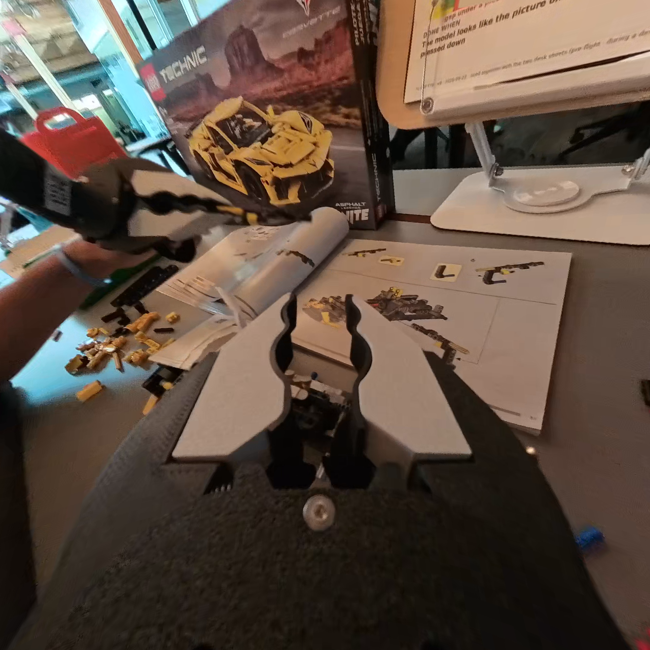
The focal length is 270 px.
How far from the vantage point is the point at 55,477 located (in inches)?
9.77

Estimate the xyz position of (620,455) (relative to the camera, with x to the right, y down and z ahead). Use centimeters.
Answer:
(16.3, 7.2, 15.1)

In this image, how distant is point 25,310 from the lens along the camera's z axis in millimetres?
293

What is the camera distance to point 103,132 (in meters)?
1.125

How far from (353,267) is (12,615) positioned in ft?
1.244

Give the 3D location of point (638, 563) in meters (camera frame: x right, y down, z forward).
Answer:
(0.142, 0.108, 0.124)

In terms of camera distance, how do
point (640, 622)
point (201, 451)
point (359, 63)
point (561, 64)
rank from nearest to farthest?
point (201, 451), point (640, 622), point (561, 64), point (359, 63)

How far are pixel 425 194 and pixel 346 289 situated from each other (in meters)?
0.241

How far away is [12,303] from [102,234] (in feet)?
0.446

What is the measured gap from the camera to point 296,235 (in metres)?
0.351

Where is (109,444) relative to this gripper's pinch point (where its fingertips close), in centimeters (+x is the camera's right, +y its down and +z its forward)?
(-20.4, 12.8, 10.6)

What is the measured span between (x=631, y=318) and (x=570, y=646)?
260mm

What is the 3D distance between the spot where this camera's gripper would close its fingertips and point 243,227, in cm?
46.2

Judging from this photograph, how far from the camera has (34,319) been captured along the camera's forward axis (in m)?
0.300

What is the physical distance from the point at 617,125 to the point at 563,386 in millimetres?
2243

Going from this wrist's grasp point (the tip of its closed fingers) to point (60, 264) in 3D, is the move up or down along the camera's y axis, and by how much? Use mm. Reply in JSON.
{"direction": "up", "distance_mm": 50}

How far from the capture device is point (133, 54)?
3865mm

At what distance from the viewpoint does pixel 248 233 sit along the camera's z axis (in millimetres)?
519

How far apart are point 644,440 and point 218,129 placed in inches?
22.24

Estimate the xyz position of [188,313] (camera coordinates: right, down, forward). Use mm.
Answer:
(-191, -16, 382)

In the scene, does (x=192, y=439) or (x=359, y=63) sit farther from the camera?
(x=359, y=63)

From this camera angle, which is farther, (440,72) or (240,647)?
(440,72)

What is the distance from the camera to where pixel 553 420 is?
0.562 ft

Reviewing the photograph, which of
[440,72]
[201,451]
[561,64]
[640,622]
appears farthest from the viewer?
[440,72]

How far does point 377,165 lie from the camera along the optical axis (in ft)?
1.159

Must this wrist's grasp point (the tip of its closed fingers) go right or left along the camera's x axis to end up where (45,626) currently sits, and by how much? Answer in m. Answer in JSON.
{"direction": "left", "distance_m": 0.041}

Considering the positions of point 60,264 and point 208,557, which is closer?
point 208,557
